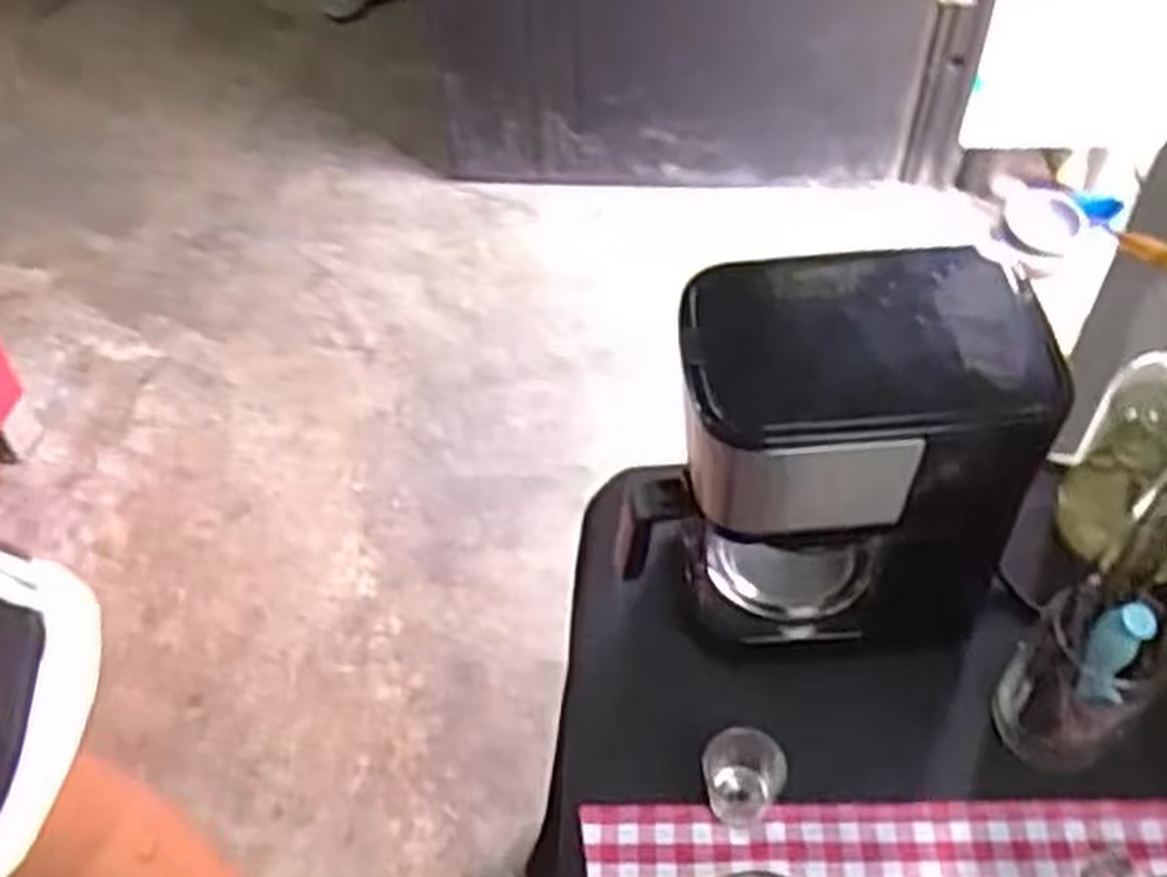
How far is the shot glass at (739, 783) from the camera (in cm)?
68.7
